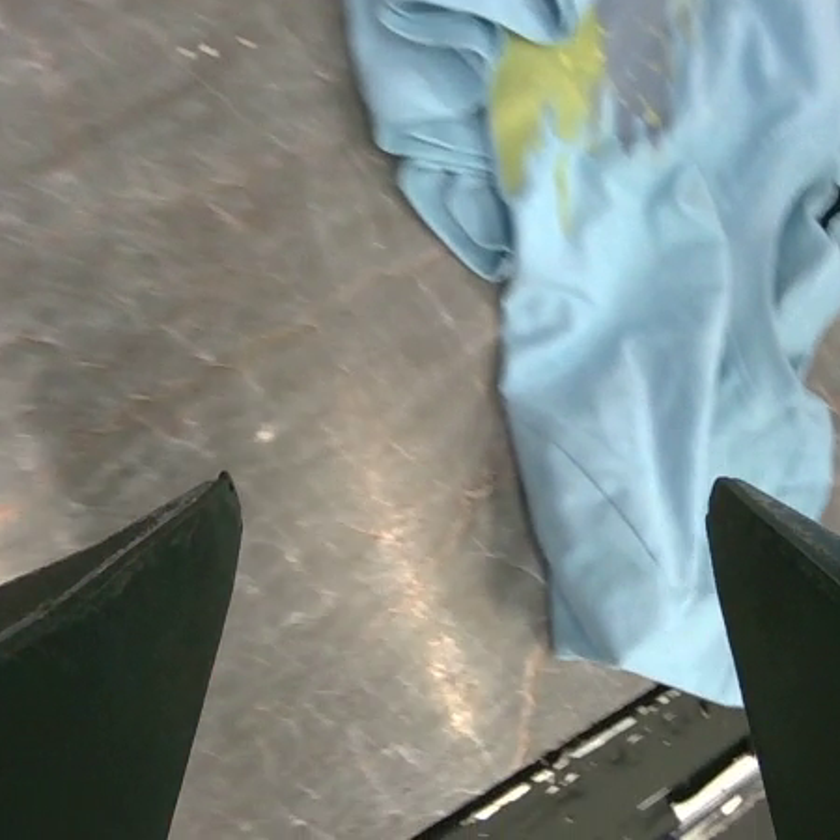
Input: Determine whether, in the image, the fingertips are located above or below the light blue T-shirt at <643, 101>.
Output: The fingertips appear below the light blue T-shirt at <643, 101> in the image.
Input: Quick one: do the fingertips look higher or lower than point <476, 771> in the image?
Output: In the image, the fingertips appear higher than point <476, 771>.
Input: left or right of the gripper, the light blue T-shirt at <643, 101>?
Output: From what I can see, right.
